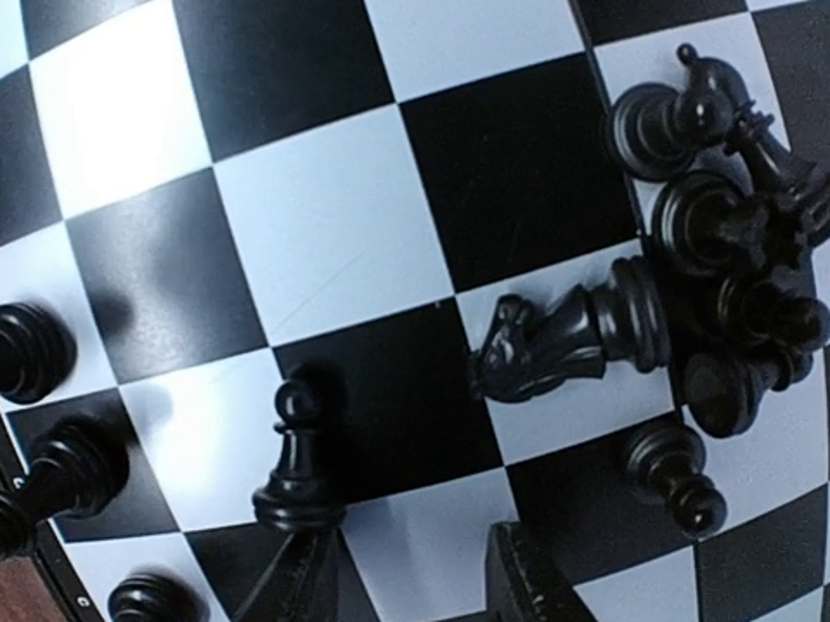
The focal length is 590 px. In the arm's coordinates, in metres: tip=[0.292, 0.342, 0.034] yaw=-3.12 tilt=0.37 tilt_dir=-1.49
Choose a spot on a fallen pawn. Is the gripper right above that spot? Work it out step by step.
Fallen pawn: pixel (680, 477)
Where the gripper would land: (412, 539)
Error right in the picture ≈ 0.043 m
Error up in the picture ≈ 0.016 m
Picture right, in the arm's axes = (cos(yaw), sin(yaw)) = (cos(-3.12), sin(-3.12)) = (-1.000, -0.022)
Picture up, in the arm's axes = (-sin(yaw), cos(yaw)) = (0.022, -1.000)
Move = error right × picture right + error up × picture up = 0.043 × (-1.000, -0.022) + 0.016 × (0.022, -1.000) = (-0.043, -0.017) m
New position = tip + move = (0.292, 0.342) + (-0.043, -0.017) = (0.249, 0.325) m
Distance to move = √((-0.043)² + (-0.017)²) = 0.046 m
Lined up (within 0.02 m)? 0.046 ≥ 0.02, so no
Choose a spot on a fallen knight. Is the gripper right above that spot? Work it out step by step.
Fallen knight: pixel (558, 338)
Where the gripper would land: (412, 539)
Error right in the picture ≈ 0.022 m
Error up in the picture ≈ 0.040 m
Picture right, in the arm's axes = (cos(yaw), sin(yaw)) = (cos(-3.12), sin(-3.12)) = (-1.000, -0.022)
Picture up, in the arm's axes = (-sin(yaw), cos(yaw)) = (0.022, -1.000)
Move = error right × picture right + error up × picture up = 0.022 × (-1.000, -0.022) + 0.040 × (0.022, -1.000) = (-0.021, -0.040) m
New position = tip + move = (0.292, 0.342) + (-0.021, -0.040) = (0.271, 0.302) m
Distance to move = √((-0.021)² + (-0.040)²) = 0.045 m
Lined up (within 0.02 m)? 0.045 ≥ 0.02, so no
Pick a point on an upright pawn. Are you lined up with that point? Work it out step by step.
Upright pawn: pixel (297, 460)
Where the gripper would land: (412, 539)
Error right in the picture ≈ -0.019 m
Error up in the picture ≈ 0.018 m
Picture right, in the arm's axes = (cos(yaw), sin(yaw)) = (cos(-3.12), sin(-3.12)) = (-1.000, -0.022)
Picture up, in the arm's axes = (-sin(yaw), cos(yaw)) = (0.022, -1.000)
Move = error right × picture right + error up × picture up = -0.019 × (-1.000, -0.022) + 0.018 × (0.022, -1.000) = (0.019, -0.018) m
New position = tip + move = (0.292, 0.342) + (0.019, -0.018) = (0.311, 0.324) m
Distance to move = √(0.019² + (-0.018)²) = 0.026 m
Lined up (within 0.02 m)? 0.026 ≥ 0.02, so no
